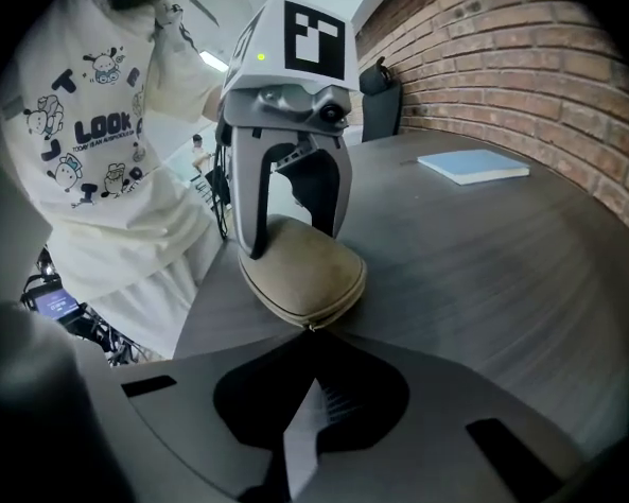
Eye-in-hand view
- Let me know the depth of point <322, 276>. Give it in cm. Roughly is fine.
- 11 centimeters
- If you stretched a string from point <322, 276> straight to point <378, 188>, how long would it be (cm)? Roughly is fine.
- 23 centimeters
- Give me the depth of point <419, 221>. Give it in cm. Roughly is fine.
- 18 centimeters
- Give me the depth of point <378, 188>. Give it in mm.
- 267 millimeters
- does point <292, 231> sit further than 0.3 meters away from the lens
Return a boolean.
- false
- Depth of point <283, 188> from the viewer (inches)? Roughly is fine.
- 18 inches
